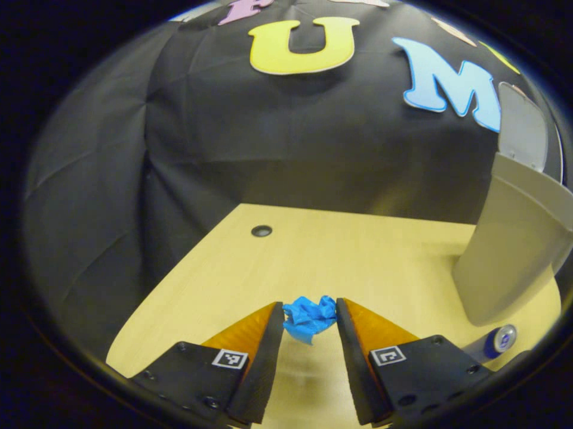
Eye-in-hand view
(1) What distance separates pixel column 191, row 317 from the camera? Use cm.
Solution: approximately 27.0cm
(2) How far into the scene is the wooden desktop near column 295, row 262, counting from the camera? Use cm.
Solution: approximately 40.3cm
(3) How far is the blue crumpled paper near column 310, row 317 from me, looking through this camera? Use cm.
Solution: approximately 11.6cm
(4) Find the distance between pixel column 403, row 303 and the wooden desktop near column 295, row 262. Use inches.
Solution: approximately 9.9in
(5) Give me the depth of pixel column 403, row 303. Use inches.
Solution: approximately 10.7in
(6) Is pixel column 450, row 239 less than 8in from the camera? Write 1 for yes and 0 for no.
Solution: 0
